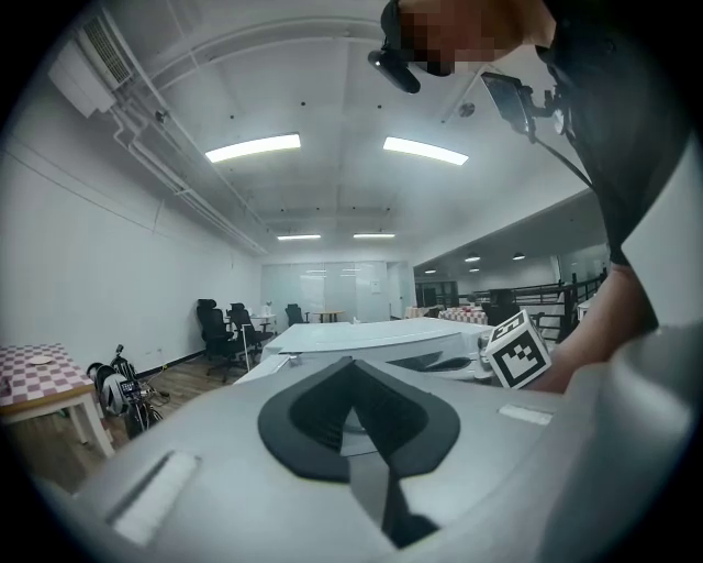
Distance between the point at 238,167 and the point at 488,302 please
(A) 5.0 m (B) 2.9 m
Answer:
A
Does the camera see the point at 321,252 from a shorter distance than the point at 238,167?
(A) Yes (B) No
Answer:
B
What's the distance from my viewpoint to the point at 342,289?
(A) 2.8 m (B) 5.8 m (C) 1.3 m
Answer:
B
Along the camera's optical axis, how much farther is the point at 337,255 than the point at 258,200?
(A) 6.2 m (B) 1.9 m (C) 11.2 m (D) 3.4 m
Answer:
B
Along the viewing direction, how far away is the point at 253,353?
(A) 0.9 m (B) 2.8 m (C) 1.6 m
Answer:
B
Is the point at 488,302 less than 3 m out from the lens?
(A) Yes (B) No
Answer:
A
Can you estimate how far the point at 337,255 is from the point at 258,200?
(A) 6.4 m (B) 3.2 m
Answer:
B
